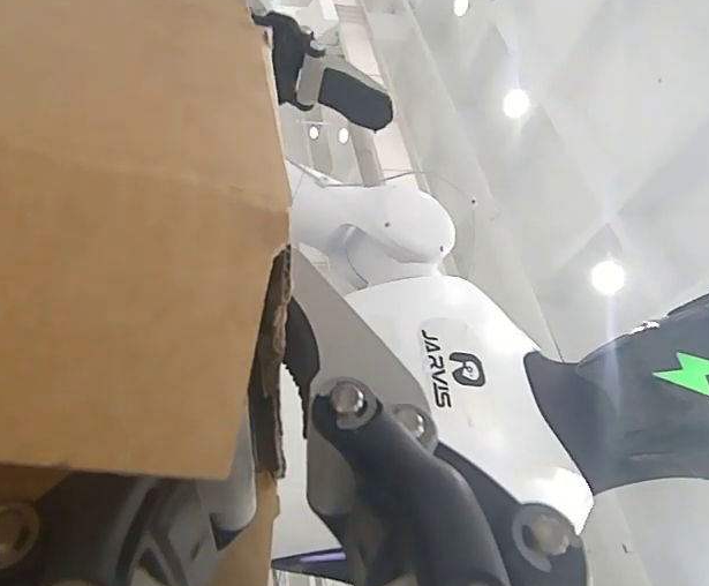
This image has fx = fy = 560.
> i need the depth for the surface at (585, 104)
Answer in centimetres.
The surface at (585, 104) sits about 487.5 cm away.
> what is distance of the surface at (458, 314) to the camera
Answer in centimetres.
Somewhere near 53.0 cm.
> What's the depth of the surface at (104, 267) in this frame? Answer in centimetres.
6.0 cm or so.
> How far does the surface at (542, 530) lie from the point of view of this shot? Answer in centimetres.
The surface at (542, 530) sits about 7.9 cm away.
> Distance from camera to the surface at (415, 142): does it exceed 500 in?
Nope
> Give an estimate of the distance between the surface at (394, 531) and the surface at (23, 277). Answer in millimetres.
About 58 mm apart.
